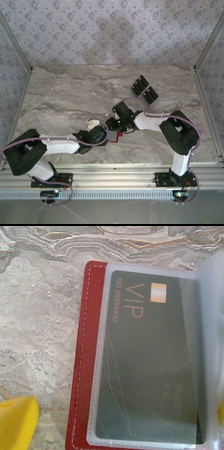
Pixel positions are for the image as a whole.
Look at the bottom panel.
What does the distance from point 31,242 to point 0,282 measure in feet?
0.107

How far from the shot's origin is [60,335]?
0.108m

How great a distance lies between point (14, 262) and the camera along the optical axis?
0.120 metres

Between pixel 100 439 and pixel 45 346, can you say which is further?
pixel 45 346

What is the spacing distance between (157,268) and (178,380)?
6.4 centimetres

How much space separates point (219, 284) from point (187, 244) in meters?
0.046

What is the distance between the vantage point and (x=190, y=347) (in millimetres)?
90

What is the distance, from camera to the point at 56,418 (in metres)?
0.099

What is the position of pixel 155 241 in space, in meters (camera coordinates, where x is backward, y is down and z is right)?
(-0.118, -0.064, 0.029)

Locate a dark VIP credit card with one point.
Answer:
[147, 366]

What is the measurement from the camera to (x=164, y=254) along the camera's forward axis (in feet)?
0.378

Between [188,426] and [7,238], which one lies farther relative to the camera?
[7,238]

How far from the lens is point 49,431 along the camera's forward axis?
98mm

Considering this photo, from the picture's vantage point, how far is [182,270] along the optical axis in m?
0.112

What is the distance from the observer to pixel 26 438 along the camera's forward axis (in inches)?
3.47

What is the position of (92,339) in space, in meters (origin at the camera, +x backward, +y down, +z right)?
(-0.099, 0.001, -0.010)

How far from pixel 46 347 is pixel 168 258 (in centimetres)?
9.3
